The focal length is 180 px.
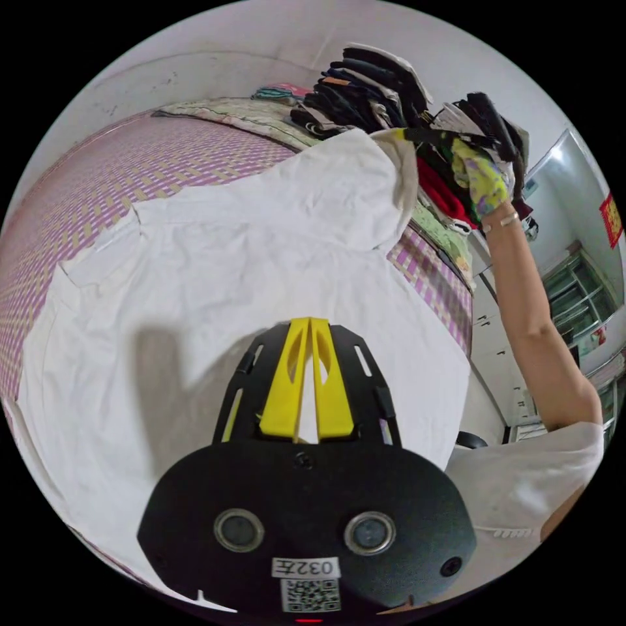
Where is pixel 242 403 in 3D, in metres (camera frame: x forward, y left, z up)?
(0.068, 0.030, -0.034)

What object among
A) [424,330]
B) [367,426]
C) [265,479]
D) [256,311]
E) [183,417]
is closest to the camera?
[265,479]

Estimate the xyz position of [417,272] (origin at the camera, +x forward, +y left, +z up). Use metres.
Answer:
(0.331, -0.208, 0.095)

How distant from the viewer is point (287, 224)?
236 mm

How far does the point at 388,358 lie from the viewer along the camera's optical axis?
0.701ft

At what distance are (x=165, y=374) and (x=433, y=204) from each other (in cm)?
67.0

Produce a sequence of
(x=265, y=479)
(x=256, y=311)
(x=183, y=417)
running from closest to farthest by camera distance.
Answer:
1. (x=265, y=479)
2. (x=183, y=417)
3. (x=256, y=311)

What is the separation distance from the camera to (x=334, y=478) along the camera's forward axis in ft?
0.136

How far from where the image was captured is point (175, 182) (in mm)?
220

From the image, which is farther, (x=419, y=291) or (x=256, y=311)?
(x=419, y=291)

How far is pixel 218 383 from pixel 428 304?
0.340 meters

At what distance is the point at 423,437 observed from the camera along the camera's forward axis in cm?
18.5

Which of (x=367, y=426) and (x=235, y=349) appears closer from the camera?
(x=367, y=426)

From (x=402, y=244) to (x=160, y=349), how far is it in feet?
1.461

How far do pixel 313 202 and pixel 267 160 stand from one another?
24.2 cm

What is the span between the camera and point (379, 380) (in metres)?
0.079

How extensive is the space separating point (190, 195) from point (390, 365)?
1.226 ft

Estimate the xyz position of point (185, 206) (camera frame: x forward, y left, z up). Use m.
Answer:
(0.193, 0.184, 0.161)

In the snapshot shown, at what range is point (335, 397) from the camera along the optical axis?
0.239 feet

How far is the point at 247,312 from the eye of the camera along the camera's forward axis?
0.558ft

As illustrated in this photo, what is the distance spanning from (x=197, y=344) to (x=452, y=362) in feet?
1.186

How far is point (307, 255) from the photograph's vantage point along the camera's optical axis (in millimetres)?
226

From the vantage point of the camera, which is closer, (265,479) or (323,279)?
(265,479)
